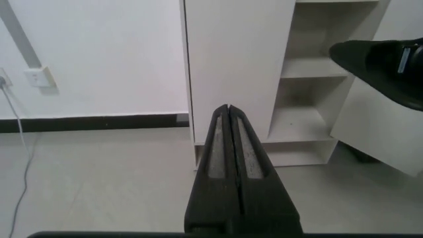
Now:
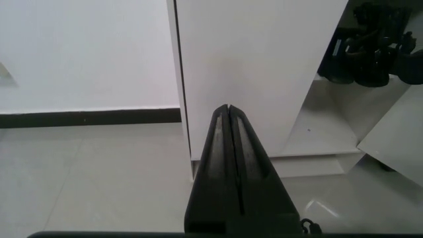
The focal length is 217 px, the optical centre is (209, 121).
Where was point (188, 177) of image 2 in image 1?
[191, 166]
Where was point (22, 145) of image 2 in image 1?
[55, 144]
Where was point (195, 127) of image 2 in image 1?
[199, 113]
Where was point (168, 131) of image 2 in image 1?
[176, 133]
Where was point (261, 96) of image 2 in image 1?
[245, 87]
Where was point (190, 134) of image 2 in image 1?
[195, 119]
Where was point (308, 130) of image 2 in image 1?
[288, 124]
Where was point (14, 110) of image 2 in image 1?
[52, 115]
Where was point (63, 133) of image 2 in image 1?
[88, 135]
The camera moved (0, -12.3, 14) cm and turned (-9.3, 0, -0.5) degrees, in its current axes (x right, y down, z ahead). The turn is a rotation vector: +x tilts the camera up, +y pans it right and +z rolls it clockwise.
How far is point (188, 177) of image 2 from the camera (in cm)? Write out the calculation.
Match in image 1: (191, 166)
Lens distortion: small
Corrected for the turn = (191, 166) rotated by (9.3, 0, 0.5) degrees = (191, 130)
Disparity in y = 130 - 177 = -47 px
Pixels from centre = 130 - 121 = 9 px
Depth = (focal length × move down - pixels from centre × move ahead) / disparity = (217 × (-12.3) - 9 × 14) / (-47) = (-2669.1 - 126) / (-47) = -2795.1 / (-47) = 59.5 cm
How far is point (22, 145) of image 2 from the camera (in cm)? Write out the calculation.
Match in image 1: (55, 144)
Lens distortion: small
Corrected for the turn = (55, 144) rotated by (9.3, 0, 0.5) degrees = (55, 107)
Disparity in y = 107 - 145 = -38 px
Pixels from centre = 107 - 121 = -14 px
Depth = (focal length × move down - pixels from centre × move ahead) / disparity = (217 × (-12.3) - (-14) × 14) / (-38) = (-2669.1 - (-196)) / (-38) = -2473.1 / (-38) = 65.1 cm
